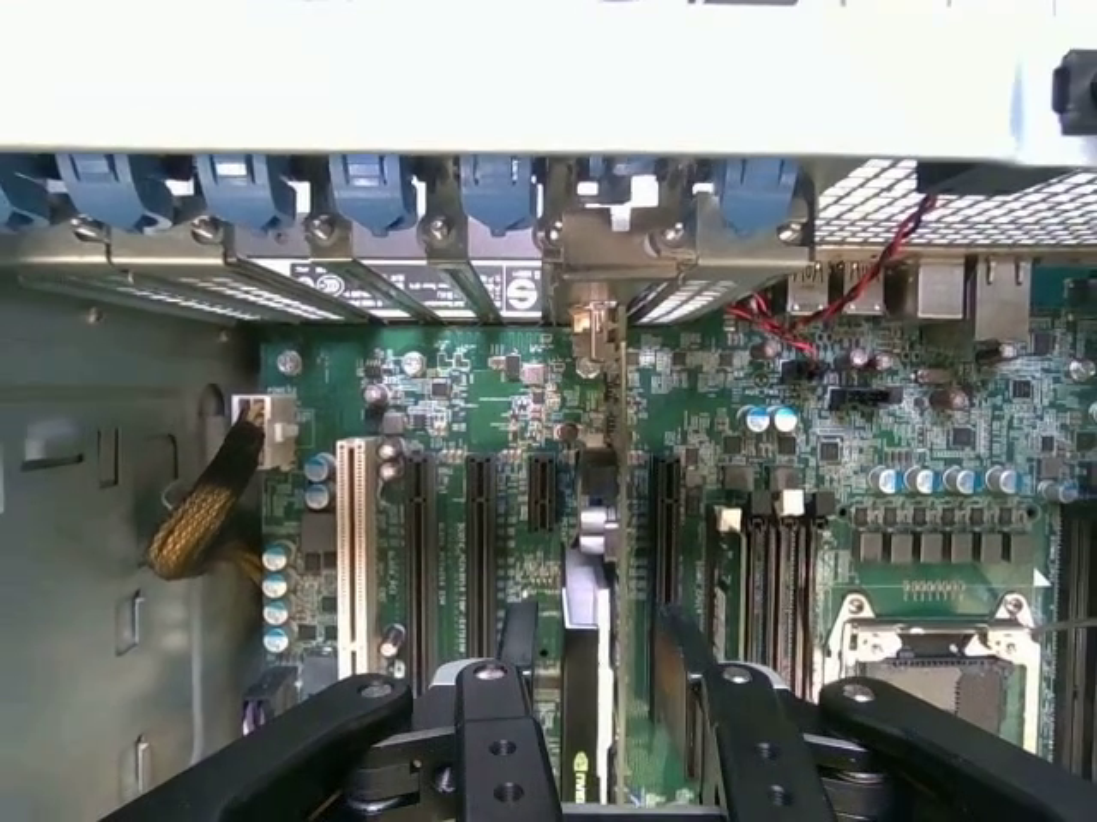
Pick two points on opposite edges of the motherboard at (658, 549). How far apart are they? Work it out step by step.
Actual size ≈ 27.2 cm
Edges: (265, 581), (1061, 518)
Size in the image = √((1061 − 265)² + (581 − 518)²) = 798 px
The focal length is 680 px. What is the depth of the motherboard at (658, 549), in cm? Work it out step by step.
Distance = focal length × actual size / size in the image = 680 × 27.2 / 798 = 23.2 cm
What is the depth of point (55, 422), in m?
0.143
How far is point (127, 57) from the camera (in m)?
0.073
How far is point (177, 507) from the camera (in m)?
0.160
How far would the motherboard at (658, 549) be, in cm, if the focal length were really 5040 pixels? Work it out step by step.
Distance = focal length × actual size / size in the image = 5040 × 27.2 / 798 = 171.8 cm
